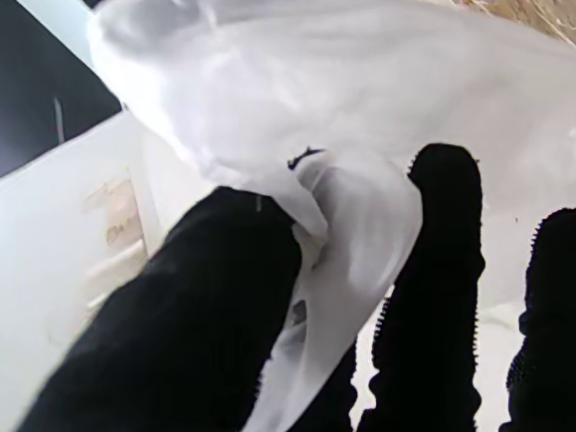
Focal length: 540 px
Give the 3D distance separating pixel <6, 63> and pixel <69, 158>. About 1.84 meters.
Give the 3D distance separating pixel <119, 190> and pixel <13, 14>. About 2.30 meters.
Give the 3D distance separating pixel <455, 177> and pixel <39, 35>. About 3.41 meters.
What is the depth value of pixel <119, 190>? About 1.24 meters.
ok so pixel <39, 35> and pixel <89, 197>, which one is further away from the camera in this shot Pixel <39, 35>.
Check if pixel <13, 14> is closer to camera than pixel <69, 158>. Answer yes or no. No.
